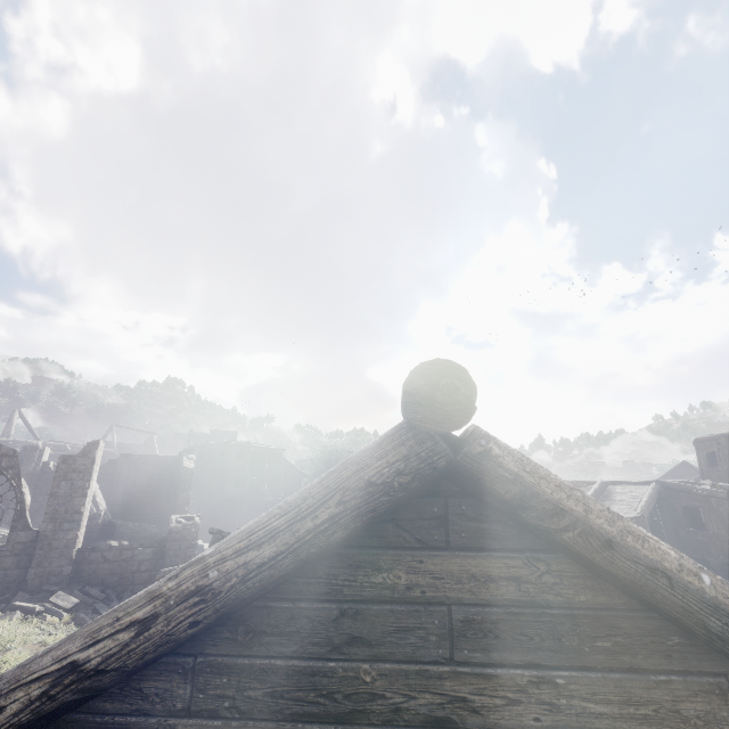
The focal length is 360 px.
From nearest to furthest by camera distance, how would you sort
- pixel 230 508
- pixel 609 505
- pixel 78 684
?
pixel 78 684 → pixel 609 505 → pixel 230 508

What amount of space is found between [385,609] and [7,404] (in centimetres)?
9721

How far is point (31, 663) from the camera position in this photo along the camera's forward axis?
214 cm

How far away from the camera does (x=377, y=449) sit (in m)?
2.17

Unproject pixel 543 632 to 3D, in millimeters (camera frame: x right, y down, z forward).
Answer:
(1026, 1534, 2084)

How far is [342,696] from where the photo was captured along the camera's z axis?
2061 mm

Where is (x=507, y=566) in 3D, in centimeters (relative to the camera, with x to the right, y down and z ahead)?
(85, 120, 217)

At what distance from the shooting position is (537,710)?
2004 millimetres

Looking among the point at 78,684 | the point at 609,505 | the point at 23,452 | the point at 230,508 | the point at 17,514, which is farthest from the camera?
the point at 230,508

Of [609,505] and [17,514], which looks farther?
[609,505]

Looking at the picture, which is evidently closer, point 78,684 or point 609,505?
point 78,684

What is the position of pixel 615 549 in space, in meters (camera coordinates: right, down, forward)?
(1.39, 1.03, 2.02)

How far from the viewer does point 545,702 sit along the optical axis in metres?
2.01

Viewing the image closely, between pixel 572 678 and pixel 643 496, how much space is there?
19.6 metres

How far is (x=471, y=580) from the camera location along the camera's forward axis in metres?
2.16

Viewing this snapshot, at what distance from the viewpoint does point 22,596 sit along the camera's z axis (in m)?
13.4

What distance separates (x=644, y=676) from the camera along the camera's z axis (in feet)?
6.61

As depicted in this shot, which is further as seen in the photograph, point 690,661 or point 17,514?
point 17,514

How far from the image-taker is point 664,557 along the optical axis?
2.03m

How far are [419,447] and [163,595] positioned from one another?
1.71m

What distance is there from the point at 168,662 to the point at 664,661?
283 centimetres

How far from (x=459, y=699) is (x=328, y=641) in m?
0.79

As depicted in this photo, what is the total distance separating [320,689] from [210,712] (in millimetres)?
641
